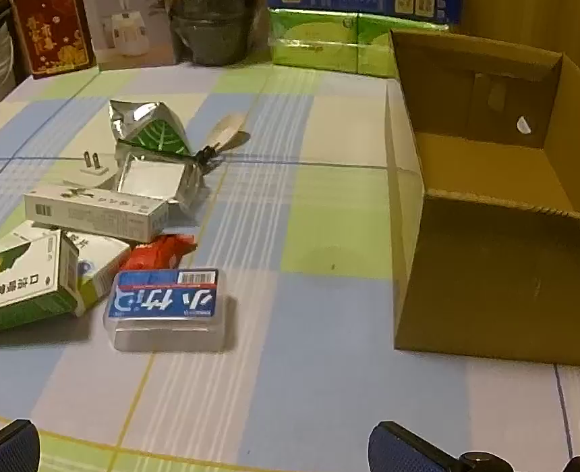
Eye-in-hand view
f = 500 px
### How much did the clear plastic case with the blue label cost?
The photo doesn't show what the case cost, so I can't tell.

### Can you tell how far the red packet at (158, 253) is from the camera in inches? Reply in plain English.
Around 15.5 in.

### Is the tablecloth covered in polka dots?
No, the tablecloth has a plaid pattern of checks and stripes.

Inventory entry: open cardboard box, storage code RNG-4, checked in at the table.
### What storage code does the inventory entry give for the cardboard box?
The storage code given is RNG-4.

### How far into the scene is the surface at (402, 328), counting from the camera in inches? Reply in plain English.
Roughly 13.1 in.

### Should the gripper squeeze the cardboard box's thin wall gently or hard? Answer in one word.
Gently

